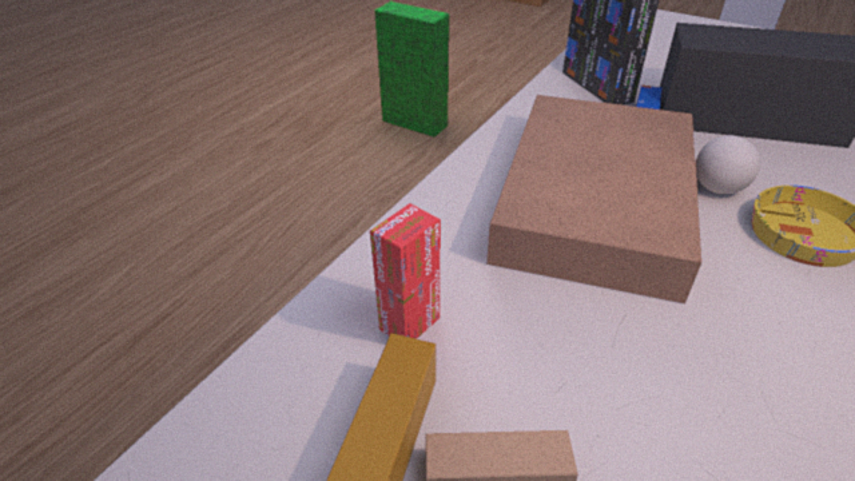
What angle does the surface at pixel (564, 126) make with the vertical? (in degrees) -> 90
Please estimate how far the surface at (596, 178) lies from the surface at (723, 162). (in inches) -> 5.0
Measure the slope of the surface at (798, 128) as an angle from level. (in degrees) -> 90
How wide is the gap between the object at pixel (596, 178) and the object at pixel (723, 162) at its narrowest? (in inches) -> 0.3
